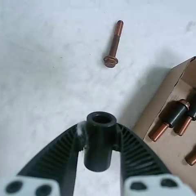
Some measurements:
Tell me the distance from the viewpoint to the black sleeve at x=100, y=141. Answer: ~116 millimetres
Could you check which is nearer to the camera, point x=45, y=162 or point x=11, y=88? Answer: point x=45, y=162
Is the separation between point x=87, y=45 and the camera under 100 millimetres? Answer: no
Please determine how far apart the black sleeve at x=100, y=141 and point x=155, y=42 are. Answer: ~228 millimetres
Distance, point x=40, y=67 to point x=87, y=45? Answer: ~72 millimetres
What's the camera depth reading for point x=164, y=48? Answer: ~293 millimetres
